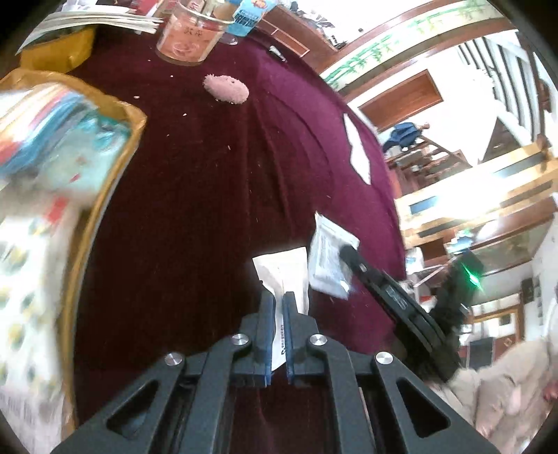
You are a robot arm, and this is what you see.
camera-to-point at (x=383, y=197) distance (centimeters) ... 44.5
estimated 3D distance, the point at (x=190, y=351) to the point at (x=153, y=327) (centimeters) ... 3.0
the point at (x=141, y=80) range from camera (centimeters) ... 13.9
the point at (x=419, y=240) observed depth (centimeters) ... 188.7
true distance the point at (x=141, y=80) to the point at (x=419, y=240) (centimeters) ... 240.3
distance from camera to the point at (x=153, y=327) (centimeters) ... 11.1
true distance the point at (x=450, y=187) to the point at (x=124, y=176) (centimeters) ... 234.5
